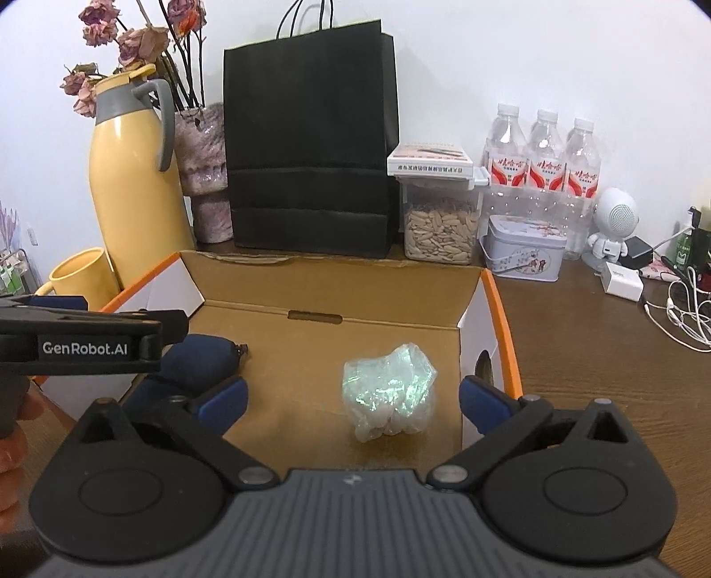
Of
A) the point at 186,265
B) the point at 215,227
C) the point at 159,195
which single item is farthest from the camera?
the point at 215,227

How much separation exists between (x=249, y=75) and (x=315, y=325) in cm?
37.1

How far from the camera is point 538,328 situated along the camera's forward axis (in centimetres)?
31.7

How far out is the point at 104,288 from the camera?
0.36 m

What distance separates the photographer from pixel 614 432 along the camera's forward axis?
0.06 metres

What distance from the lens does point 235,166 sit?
1.519 ft

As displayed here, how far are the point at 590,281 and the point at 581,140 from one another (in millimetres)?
214

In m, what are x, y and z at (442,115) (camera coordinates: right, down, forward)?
(0.137, -0.281, 0.446)

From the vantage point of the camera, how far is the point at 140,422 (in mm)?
71

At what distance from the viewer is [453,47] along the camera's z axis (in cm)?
38.1

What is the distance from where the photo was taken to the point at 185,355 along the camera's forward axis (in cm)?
25.8

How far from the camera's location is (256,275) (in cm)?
33.8

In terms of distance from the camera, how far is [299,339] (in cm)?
31.8

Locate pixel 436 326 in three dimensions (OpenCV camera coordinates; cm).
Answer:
(8.1, 2.9, 32.0)

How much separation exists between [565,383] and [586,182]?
0.32m

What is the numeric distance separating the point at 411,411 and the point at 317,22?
1.871ft

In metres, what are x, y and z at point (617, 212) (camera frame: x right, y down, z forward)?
(0.398, -0.128, 0.372)

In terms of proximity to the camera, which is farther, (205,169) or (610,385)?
(205,169)

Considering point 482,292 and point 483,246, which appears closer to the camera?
point 482,292

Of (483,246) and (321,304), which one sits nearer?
(321,304)

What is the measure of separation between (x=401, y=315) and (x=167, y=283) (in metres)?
0.25

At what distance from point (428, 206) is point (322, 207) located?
5.80 inches

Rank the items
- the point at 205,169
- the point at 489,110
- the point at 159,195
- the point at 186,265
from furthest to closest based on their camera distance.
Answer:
the point at 205,169 > the point at 489,110 > the point at 159,195 > the point at 186,265
